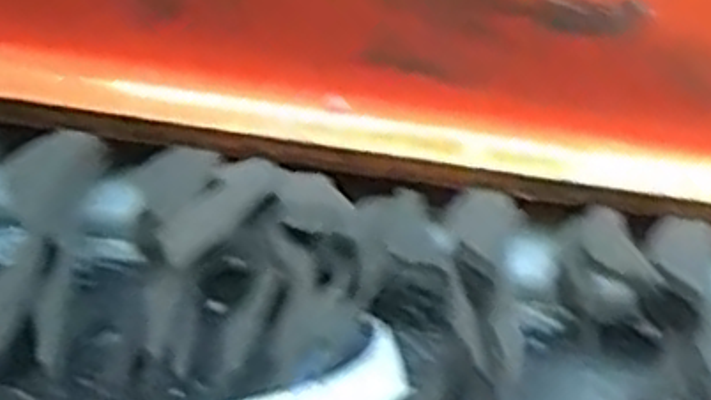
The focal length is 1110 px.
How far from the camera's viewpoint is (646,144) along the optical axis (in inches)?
20.08

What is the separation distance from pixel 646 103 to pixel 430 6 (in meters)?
0.11

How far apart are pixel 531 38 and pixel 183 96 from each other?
0.551 feet

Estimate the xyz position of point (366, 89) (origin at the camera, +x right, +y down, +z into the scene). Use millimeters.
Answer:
(6, -53, 531)

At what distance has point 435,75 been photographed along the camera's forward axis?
1.668 ft

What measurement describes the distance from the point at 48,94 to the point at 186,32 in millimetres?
71

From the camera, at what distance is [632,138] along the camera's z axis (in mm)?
511

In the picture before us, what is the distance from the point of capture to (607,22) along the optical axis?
0.45m

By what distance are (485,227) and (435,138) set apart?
6.4cm

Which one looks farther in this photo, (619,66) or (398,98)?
(398,98)

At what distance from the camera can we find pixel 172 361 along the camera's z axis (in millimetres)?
509

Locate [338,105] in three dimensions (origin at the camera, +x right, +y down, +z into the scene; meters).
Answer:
(-0.008, -0.045, 0.526)

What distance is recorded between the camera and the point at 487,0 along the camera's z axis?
0.45 m

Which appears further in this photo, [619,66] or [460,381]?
[460,381]

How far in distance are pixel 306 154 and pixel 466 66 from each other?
8.9 cm

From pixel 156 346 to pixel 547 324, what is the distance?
0.21 metres

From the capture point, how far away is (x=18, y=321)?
1.700 ft

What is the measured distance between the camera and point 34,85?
1.763 ft

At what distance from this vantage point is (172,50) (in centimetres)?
53.5

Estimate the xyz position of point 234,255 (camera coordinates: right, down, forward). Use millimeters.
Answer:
(-64, 29, 616)
